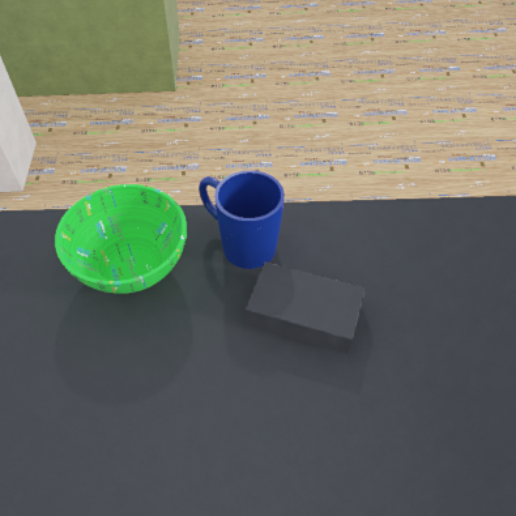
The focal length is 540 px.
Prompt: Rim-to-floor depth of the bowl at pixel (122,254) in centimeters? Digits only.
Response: 6

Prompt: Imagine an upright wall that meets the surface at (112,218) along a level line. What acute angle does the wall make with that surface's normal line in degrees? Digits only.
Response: 56

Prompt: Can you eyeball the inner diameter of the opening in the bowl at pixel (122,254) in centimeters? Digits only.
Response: 13

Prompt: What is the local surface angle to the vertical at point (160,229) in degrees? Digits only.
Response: 37

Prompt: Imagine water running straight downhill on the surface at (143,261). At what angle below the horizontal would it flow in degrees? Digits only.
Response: 0

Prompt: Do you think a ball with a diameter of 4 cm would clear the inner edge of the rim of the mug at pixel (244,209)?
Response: Yes.

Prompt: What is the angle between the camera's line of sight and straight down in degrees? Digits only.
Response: 38

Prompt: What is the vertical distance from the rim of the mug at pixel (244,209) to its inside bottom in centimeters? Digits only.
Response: 8

